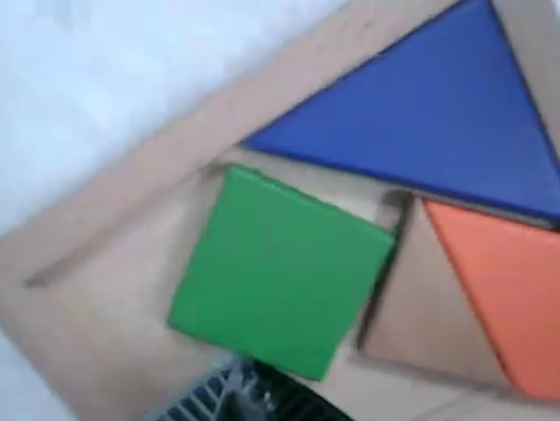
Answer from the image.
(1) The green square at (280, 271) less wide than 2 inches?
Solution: Yes.
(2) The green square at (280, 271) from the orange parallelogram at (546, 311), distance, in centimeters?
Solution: About 5.5 centimeters apart.
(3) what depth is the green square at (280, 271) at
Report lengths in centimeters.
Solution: About 10.8 centimeters.
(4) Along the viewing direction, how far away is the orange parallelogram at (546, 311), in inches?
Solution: Around 4.3 inches.
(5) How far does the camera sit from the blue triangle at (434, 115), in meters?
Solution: I'd say 0.099 meters.
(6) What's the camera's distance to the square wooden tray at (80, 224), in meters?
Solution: Depth: 0.109 meters.
